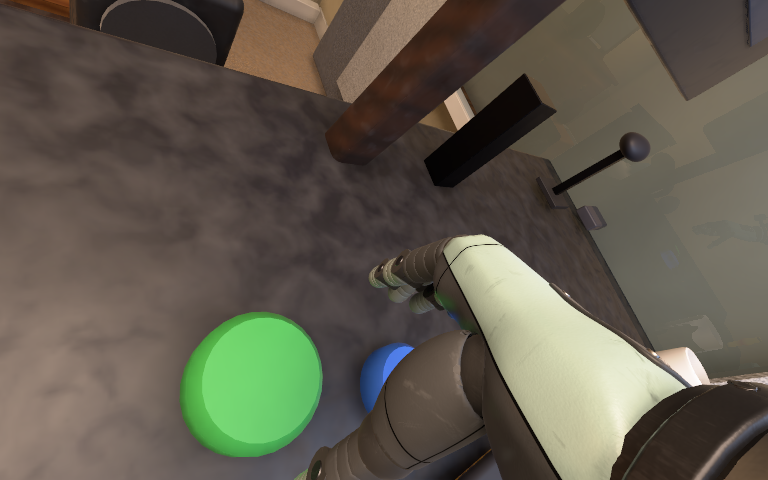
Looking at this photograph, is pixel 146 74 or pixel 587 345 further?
pixel 146 74

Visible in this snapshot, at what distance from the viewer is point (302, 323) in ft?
1.016

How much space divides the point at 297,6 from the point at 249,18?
13.01 inches

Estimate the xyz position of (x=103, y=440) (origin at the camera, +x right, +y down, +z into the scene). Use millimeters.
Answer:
(-165, 118, 202)

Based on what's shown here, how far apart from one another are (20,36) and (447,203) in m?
0.490

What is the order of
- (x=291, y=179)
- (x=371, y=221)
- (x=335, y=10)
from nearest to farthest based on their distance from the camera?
1. (x=291, y=179)
2. (x=371, y=221)
3. (x=335, y=10)

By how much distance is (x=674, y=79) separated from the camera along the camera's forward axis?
1.602 feet

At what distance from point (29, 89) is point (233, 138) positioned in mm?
147

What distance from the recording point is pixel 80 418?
0.656 feet

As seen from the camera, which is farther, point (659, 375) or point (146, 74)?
point (146, 74)

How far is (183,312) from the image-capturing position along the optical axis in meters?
0.256

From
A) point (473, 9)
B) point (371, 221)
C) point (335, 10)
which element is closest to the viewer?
point (473, 9)

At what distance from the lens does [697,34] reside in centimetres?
39.9

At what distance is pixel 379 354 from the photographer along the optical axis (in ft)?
1.054

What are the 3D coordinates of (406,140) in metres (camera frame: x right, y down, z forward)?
(0.037, -0.162, 0.559)

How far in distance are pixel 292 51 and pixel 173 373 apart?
1.871 meters

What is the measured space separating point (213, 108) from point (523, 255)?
540mm

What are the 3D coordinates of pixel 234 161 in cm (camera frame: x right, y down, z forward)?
(-14.8, -7.8, 34.1)

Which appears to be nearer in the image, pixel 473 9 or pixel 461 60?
pixel 473 9

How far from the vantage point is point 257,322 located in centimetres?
25.6

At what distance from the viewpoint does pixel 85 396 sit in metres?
0.205

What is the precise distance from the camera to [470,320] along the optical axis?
10.2 cm

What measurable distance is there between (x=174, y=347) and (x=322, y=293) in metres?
0.130
